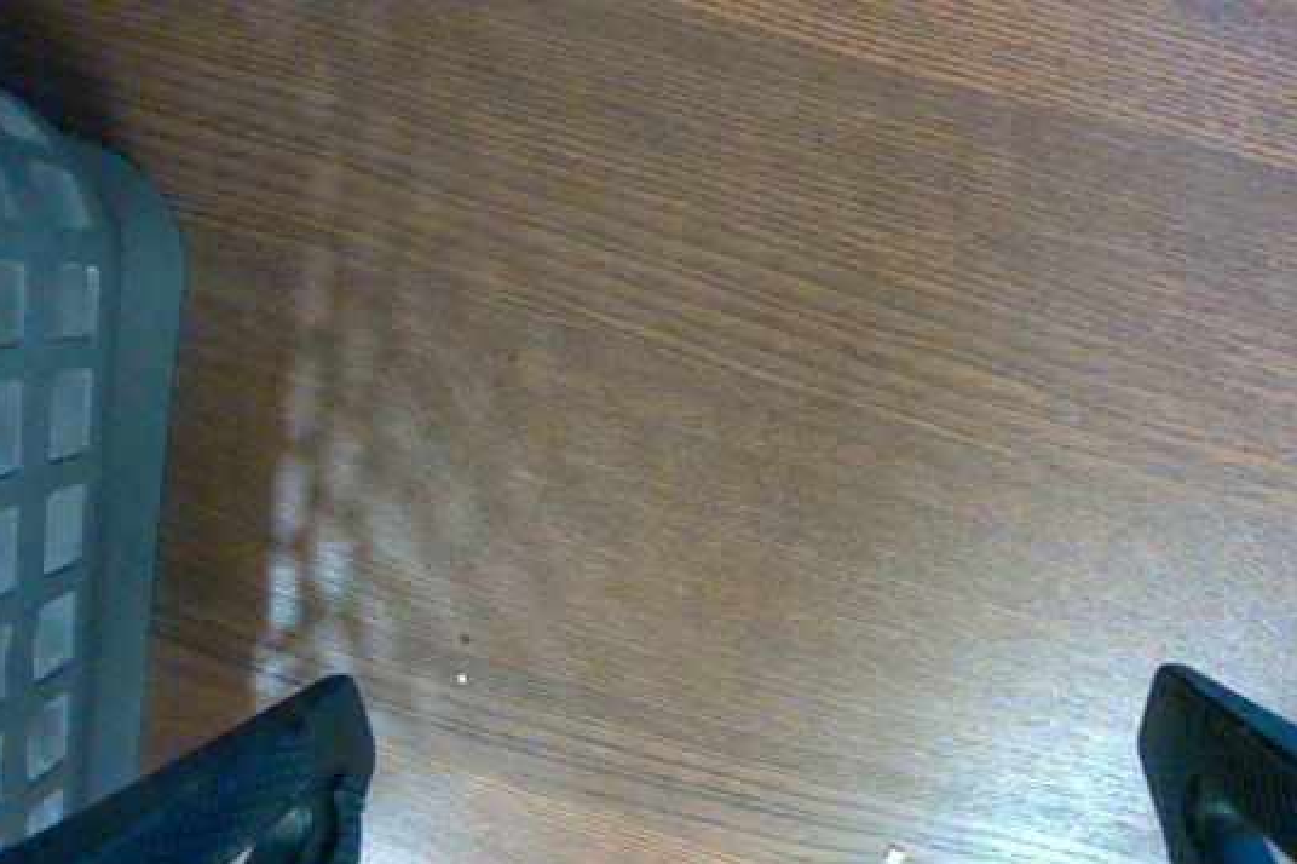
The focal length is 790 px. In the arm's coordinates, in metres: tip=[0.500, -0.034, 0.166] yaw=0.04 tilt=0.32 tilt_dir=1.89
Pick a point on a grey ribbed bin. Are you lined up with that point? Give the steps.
Grey ribbed bin: at (85, 265)
Where the gripper would land: (807, 461)
Error right in the picture ≈ -0.208 m
Error up in the picture ≈ 0.062 m
Picture right, in the arm's axes = (cos(yaw), sin(yaw)) = (cos(0.04), sin(0.04)) = (0.999, 0.040)
Picture up, in the arm's axes = (-sin(yaw), cos(yaw)) = (-0.040, 0.999)
Move = error right * picture right + error up * picture up = -0.208 * (0.999, 0.040) + 0.062 * (-0.040, 0.999) = (-0.210, 0.054) m
Goal = tip + move = (0.500, -0.034) + (-0.210, 0.054) = (0.290, 0.020) m
Length of the move = sqrt((-0.210)^2 + 0.054^2) = 0.217 m
Lined up (within 0.02 m)? 0.217 >= 0.02, so no
